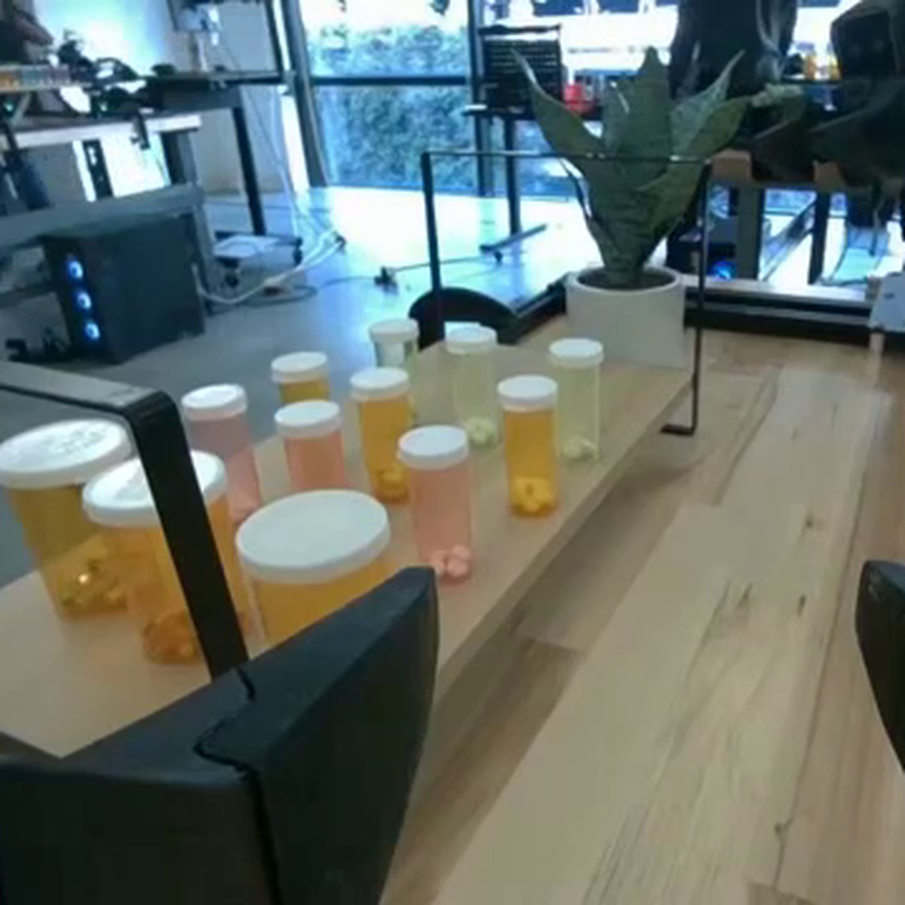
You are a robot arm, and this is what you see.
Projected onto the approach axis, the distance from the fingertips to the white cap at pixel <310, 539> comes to 0.128 metres.
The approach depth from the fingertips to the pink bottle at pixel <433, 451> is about 0.192 metres.
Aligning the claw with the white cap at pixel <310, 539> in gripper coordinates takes 0.091 metres left and 0.052 metres down.
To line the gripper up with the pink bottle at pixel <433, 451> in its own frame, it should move 0.063 metres left and 0.046 metres down.
